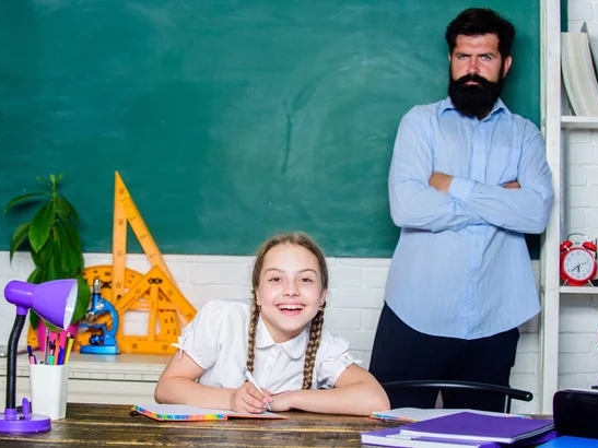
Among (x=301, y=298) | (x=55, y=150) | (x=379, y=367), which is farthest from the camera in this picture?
(x=55, y=150)

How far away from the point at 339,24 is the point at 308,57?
172 millimetres

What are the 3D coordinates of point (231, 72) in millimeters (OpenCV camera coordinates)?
(-263, -588, 3411)

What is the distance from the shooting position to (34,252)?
326 cm

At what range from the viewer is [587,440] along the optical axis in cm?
135

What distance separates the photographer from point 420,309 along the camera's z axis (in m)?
2.91

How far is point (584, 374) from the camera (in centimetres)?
329

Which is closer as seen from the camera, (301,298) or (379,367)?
(301,298)

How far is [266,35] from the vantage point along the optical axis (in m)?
3.40

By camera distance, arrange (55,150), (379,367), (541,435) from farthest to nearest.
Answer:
(55,150), (379,367), (541,435)

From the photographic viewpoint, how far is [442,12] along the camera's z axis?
3341 mm

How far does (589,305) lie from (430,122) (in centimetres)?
96

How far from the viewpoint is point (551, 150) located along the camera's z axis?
311 centimetres

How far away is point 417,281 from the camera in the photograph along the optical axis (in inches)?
116

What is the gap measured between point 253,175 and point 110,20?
33.2 inches

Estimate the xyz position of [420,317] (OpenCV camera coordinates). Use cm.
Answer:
(40, 31, 290)

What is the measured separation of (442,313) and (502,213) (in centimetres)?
38

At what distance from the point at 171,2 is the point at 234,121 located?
54cm

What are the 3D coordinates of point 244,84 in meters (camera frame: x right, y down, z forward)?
(-0.21, -0.54, 3.41)

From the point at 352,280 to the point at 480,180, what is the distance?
25.5 inches

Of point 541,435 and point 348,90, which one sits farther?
point 348,90

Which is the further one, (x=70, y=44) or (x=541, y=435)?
(x=70, y=44)

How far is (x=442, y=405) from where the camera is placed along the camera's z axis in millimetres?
3117
